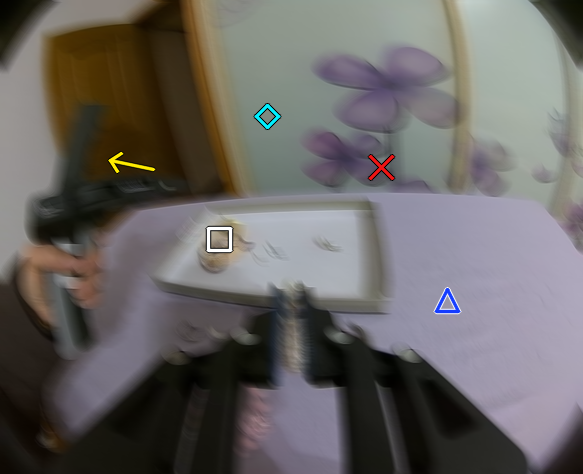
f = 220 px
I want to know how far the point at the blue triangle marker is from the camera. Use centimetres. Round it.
Around 20 cm.
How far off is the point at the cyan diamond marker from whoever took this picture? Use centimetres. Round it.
Around 66 cm.
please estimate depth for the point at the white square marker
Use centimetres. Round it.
Around 35 cm.
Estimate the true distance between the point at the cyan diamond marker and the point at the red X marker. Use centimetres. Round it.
Around 42 cm.
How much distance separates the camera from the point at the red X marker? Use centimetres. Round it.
Around 69 cm.
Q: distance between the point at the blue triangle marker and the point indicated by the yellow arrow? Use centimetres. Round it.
Around 164 cm.
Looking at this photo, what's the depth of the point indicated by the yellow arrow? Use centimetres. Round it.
Around 101 cm.
